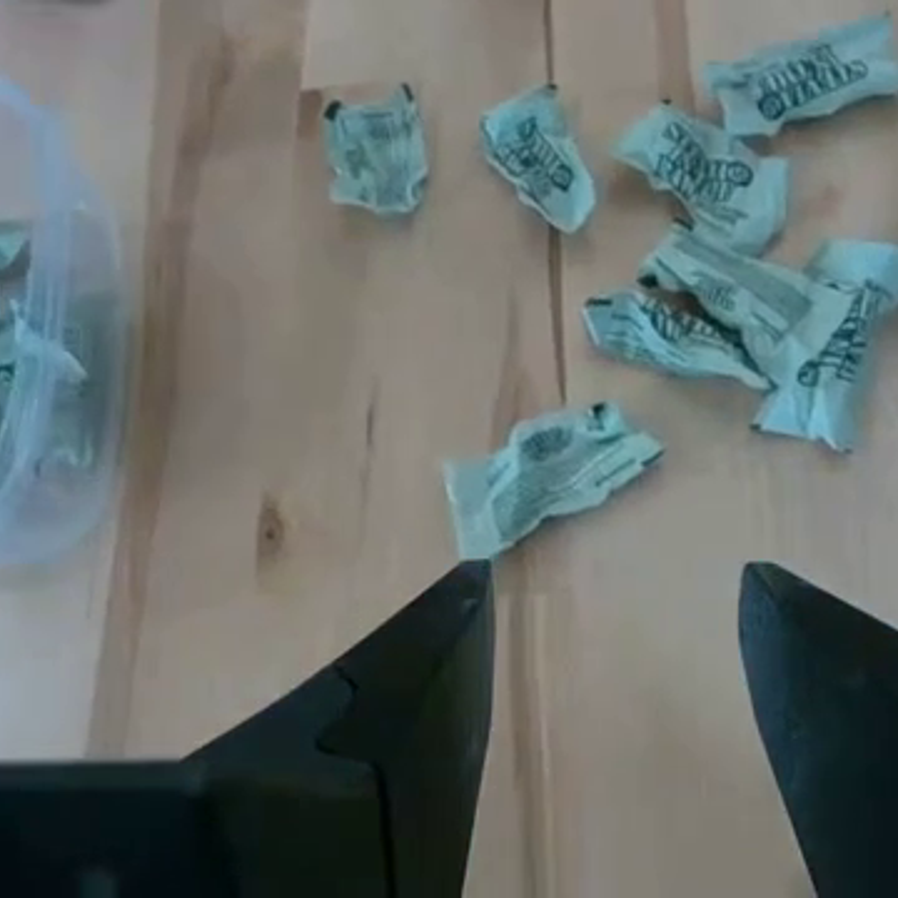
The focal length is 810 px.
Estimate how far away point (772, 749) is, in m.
0.09
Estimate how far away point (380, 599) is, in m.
0.21
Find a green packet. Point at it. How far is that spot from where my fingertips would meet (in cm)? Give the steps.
Where the fingertips would meet: pixel (620, 598), depth ≈ 11.0 cm
Green packet: pixel (801, 78), depth ≈ 23.3 cm
Forward = object depth - fingertip depth = 23.3 - 11.0 = 12.3 cm
Right of the fingertips ≈ 6.4 cm
Down from the fingertips ≈ -12.9 cm
Total distance = √(forward² + right² + down²) = √(12.3² + 6.4² + (-12.9)²) = 18.9 cm
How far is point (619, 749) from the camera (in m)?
0.19
